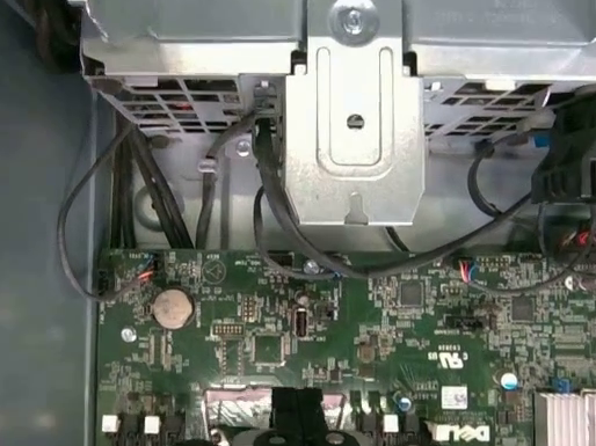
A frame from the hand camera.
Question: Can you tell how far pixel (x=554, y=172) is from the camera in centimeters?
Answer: 19.0cm.

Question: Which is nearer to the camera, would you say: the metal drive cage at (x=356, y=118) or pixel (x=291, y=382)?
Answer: The metal drive cage at (x=356, y=118).

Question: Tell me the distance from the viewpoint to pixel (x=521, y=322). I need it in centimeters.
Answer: 24.5cm.

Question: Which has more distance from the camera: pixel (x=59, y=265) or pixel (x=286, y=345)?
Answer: Pixel (x=286, y=345).

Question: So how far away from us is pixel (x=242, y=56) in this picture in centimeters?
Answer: 16.3cm.

